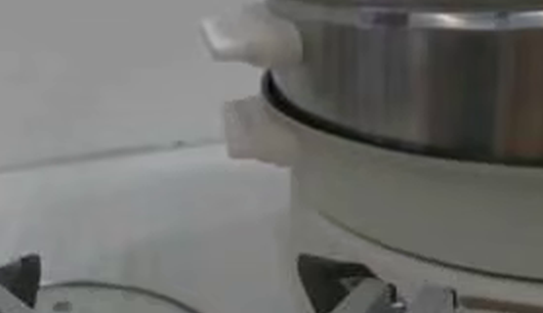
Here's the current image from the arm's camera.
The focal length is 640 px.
pixel <415, 220> distance from lens = 32.3 cm.
pixel <409, 268> to pixel <340, 237> straight line = 4.2 cm.
pixel <340, 237> range from camera = 36.5 cm.
pixel <506, 272> camera depth = 31.3 cm.
